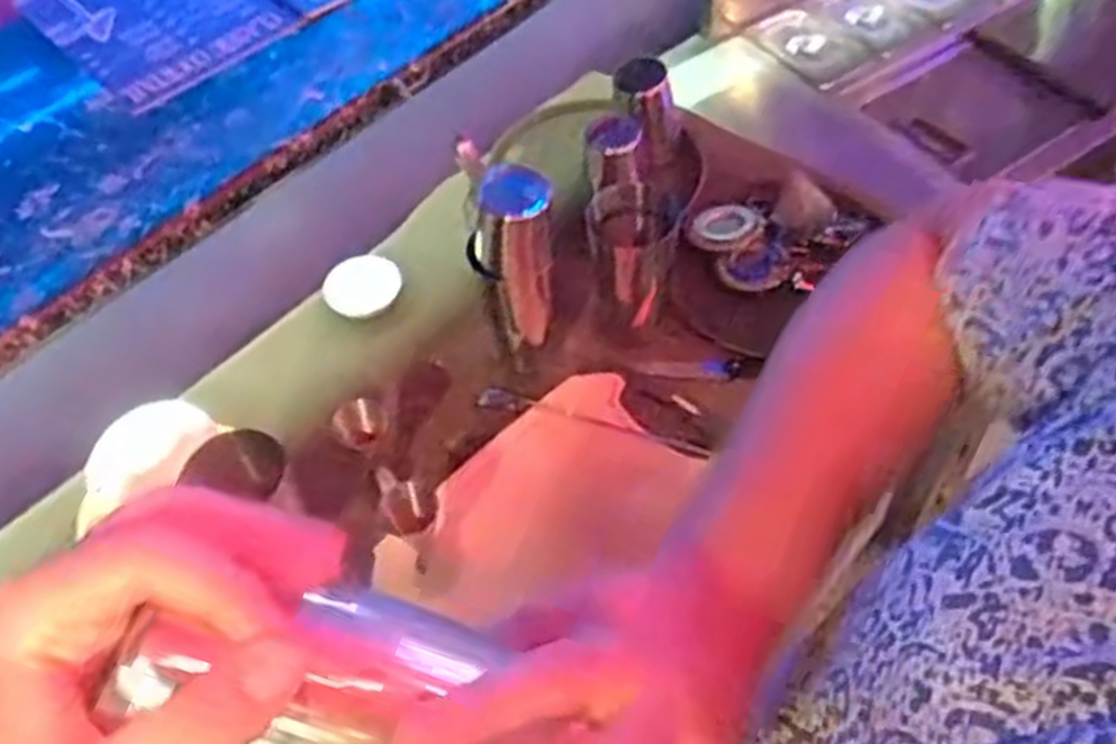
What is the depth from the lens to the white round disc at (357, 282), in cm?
114.8
